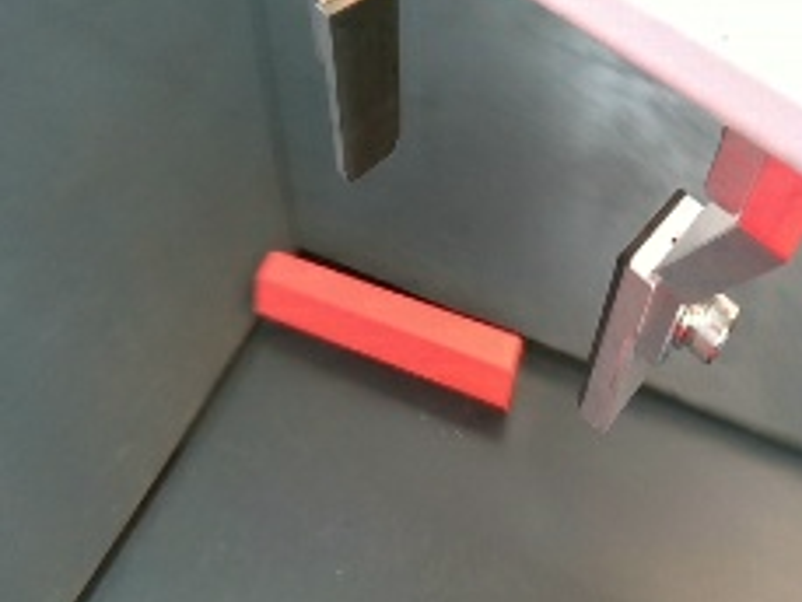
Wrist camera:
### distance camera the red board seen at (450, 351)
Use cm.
Close to 28.6 centimetres.

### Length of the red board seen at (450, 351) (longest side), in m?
Somewhere around 0.148 metres.

